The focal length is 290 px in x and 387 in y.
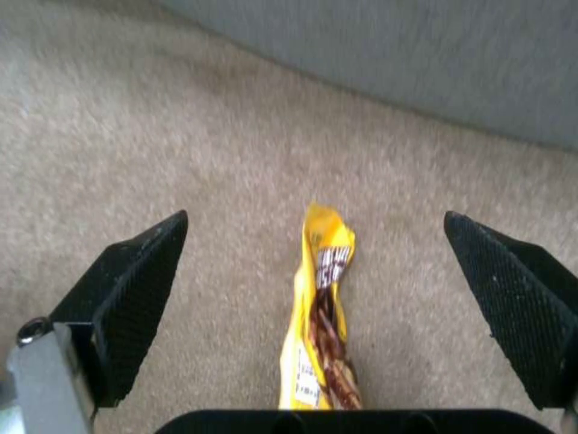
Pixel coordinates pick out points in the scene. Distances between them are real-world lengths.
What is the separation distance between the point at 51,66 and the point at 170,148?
0.390 ft

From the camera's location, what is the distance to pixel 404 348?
0.792ft

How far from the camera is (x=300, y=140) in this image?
278 millimetres

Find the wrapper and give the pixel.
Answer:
(323, 301)

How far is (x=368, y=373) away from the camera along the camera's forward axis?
239 millimetres

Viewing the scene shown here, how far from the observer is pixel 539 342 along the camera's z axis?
7.8cm

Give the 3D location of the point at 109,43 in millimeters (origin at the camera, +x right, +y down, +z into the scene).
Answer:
(-167, -118, 268)

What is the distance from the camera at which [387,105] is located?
28.7cm

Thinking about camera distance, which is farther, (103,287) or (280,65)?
(280,65)

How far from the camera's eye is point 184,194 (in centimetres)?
27.4

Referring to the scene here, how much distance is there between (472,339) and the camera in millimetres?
242

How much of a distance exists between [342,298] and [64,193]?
0.27 metres

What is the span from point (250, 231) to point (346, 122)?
0.12m

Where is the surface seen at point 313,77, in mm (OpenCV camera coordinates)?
(22, -100, 284)

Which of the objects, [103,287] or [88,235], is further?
[88,235]

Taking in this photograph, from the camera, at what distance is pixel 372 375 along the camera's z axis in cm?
23.8

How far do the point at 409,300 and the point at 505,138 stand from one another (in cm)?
15.4
